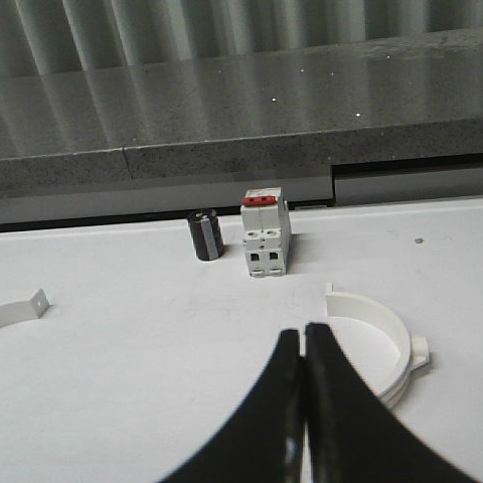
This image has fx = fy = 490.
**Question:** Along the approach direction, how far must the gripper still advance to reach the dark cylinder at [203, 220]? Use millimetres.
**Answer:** That'd be 360 mm.

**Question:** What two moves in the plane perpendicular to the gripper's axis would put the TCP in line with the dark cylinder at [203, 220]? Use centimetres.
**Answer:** Move 10.0 cm to the left and 9.1 cm down.

